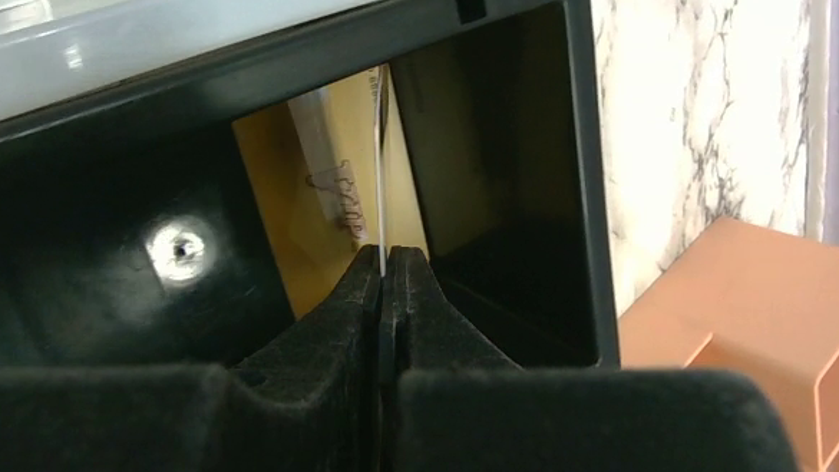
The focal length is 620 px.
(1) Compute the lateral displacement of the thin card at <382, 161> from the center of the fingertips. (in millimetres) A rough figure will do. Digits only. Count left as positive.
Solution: +5
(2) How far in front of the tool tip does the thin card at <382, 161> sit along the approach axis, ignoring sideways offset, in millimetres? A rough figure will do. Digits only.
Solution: 55
